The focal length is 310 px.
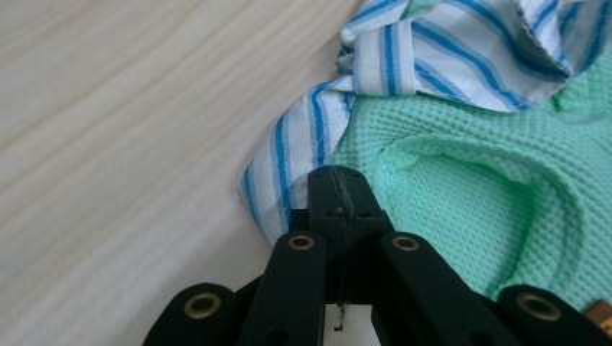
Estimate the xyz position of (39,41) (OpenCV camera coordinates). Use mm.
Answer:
(-113, -56, 132)

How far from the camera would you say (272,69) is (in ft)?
0.45

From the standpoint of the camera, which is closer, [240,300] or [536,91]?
[240,300]

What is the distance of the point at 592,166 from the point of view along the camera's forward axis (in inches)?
4.65

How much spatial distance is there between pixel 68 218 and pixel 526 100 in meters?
0.17

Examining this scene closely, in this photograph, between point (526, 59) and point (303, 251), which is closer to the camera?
point (303, 251)

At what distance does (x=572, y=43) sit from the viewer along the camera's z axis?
139 millimetres

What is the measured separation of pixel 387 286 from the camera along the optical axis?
0.221 feet

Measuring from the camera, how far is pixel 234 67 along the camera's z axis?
5.33 inches

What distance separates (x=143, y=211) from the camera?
111 millimetres

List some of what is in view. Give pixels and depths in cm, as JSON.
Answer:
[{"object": "striped collar", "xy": [433, 65], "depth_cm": 11.5}, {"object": "mint knit", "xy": [468, 188], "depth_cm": 12.4}]

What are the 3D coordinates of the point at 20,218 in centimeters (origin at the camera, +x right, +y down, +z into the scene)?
(-9.8, 1.6, 10.7)

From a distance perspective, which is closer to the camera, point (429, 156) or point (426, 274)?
point (426, 274)

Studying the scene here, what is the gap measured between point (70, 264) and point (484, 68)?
0.17m

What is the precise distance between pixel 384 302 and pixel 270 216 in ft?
0.13

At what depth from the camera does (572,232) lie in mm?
114

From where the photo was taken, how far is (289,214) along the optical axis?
0.09 m

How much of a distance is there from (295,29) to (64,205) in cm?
11.8
